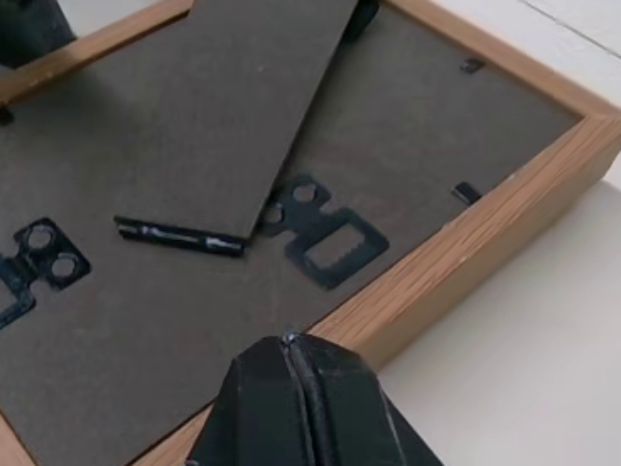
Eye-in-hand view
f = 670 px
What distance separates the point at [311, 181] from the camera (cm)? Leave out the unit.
15.4
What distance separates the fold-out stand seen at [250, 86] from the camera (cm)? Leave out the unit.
16.3
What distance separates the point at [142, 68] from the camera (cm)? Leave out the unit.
17.5
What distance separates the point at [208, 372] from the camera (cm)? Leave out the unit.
12.2
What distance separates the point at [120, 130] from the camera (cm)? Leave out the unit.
16.0
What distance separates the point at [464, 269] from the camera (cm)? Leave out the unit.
14.8
